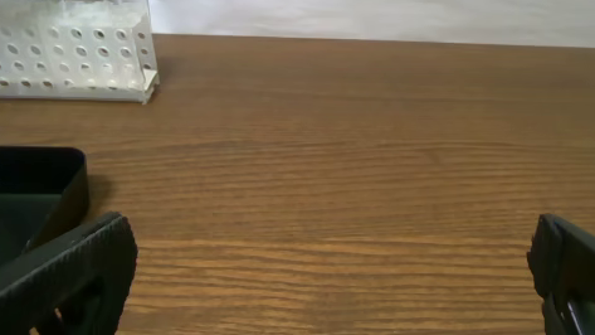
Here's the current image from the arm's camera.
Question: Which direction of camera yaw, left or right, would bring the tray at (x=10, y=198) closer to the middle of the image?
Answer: Left.

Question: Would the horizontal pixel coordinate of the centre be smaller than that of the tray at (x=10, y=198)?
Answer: No.

